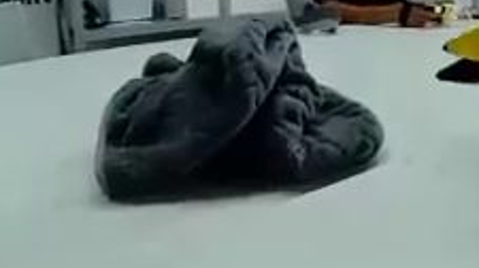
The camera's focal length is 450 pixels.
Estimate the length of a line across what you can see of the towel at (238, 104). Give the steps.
Physical span ≈ 21.7 cm
Opposite edges: (103, 114), (350, 97)
Span in pixels = √((350 − 103)² + (114 − 97)²) = 248 px
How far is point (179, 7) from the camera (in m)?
2.402
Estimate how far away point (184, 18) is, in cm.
235.0
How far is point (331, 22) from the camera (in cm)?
124.7
